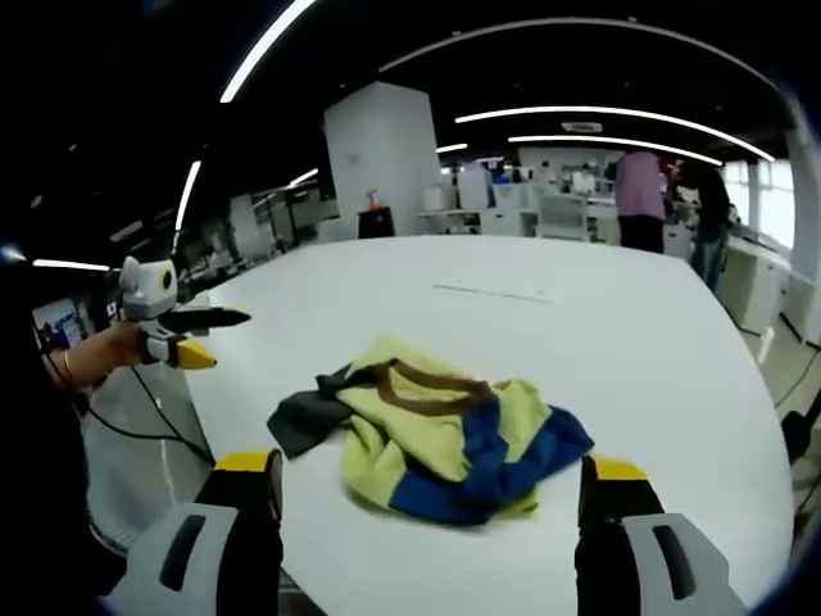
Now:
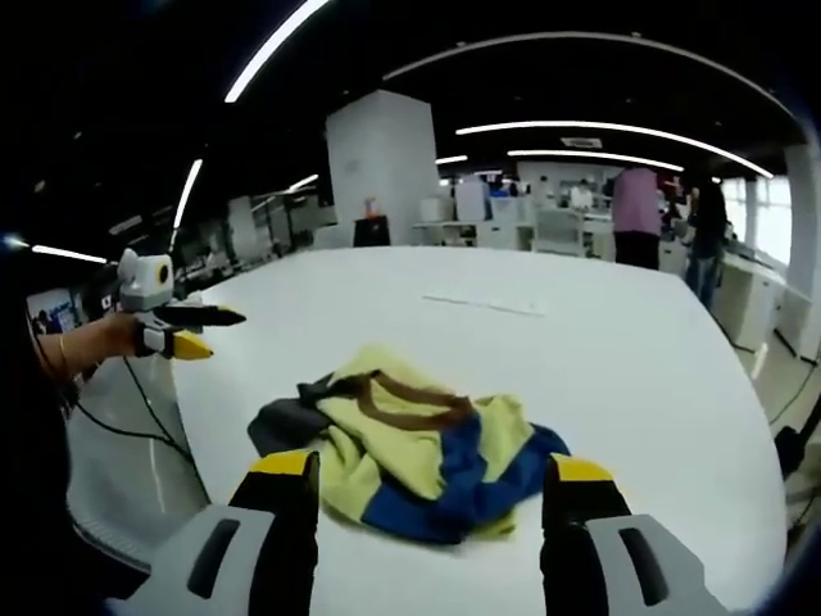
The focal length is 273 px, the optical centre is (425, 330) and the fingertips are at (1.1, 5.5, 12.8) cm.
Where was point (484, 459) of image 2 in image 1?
[505, 440]
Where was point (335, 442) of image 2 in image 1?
[358, 431]
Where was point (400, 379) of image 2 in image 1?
[418, 366]
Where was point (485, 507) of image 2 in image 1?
[508, 486]
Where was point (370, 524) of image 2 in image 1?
[397, 509]
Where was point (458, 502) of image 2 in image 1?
[483, 483]
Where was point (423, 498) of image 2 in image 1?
[449, 481]
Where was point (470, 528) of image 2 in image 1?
[495, 508]
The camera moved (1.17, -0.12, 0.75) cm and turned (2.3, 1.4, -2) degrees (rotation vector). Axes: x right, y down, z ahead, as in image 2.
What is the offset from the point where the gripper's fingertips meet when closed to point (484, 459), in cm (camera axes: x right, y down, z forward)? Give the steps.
Match in image 1: (505, 440)
Lens distortion: too large to triangulate
Depth ≈ 21.6 cm
Right of the camera ≈ 5.2 cm
Down from the camera ≈ 11.2 cm
From the fingertips = (right, down, depth) - fingertips = (5.2, 11.2, 21.6) - (1.1, 5.5, 12.8) = (4.1, 5.7, 8.8) cm
Is that point where the fingertips would close? no
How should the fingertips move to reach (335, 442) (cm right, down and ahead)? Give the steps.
Match in image 1: (358, 431)
Lens distortion: too large to triangulate
Depth ≈ 25.6 cm
Right of the camera ≈ -9.3 cm
Down from the camera ≈ 11.5 cm
From the fingertips = (right, down, depth) - fingertips = (-9.3, 11.5, 25.6) - (1.1, 5.5, 12.8) = (-10.4, 6.0, 12.8) cm
Is that point where the fingertips would close? no
